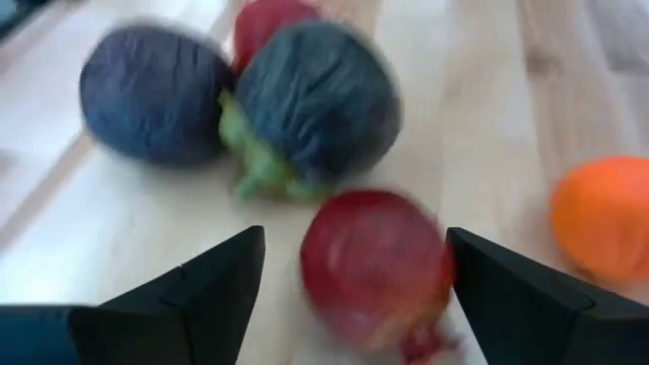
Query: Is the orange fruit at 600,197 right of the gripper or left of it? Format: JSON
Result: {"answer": "right"}
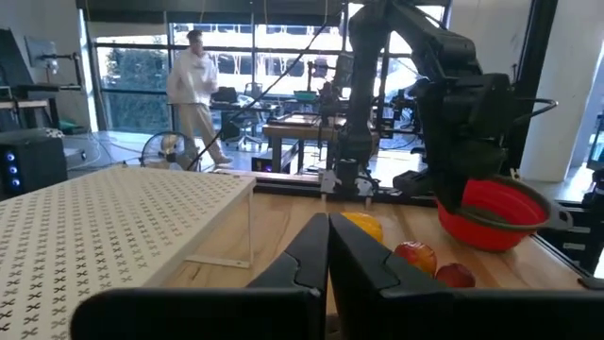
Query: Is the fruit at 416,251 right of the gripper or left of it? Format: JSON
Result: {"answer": "right"}
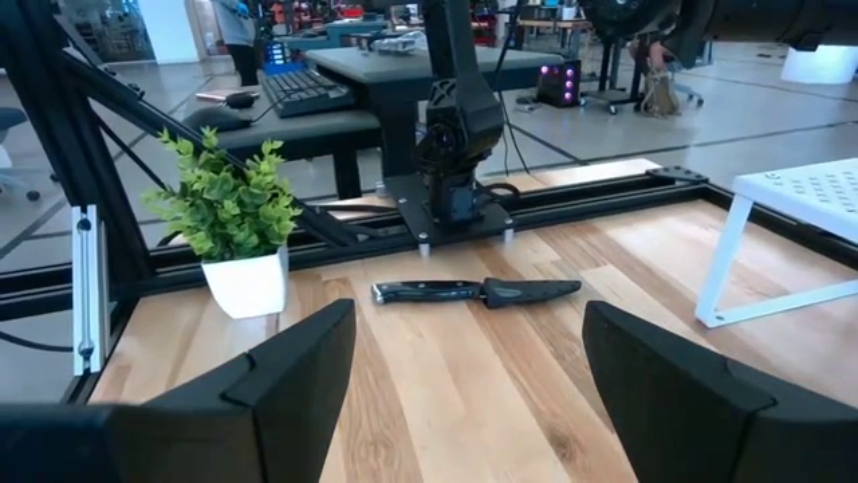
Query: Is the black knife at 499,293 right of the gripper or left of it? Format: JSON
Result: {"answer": "right"}
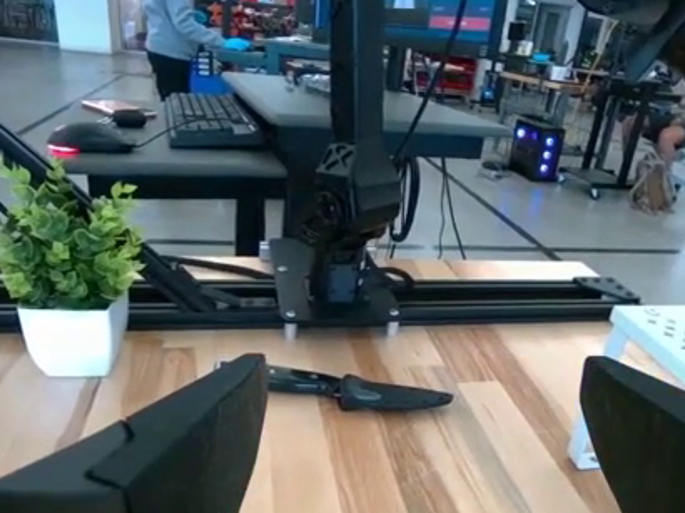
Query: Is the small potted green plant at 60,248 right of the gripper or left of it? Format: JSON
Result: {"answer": "left"}
